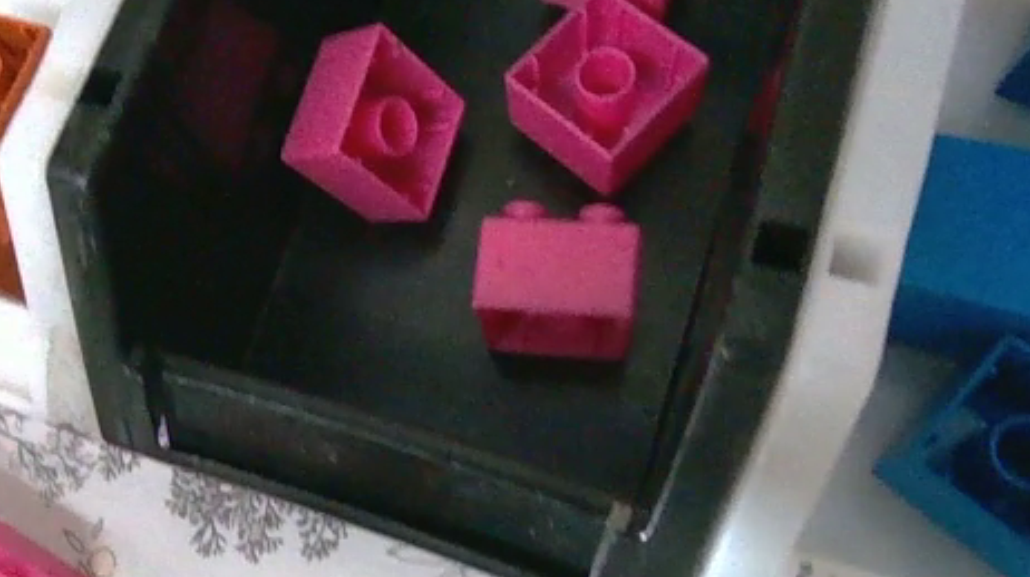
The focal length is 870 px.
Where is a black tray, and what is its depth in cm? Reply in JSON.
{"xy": [288, 346], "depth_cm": 21.1}
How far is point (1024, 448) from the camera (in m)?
0.160
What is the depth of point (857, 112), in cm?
12.3
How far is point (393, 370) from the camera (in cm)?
20.5
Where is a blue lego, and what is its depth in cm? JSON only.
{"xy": [1017, 246], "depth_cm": 15.5}
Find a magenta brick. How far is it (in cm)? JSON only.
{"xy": [377, 119], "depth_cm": 19.1}
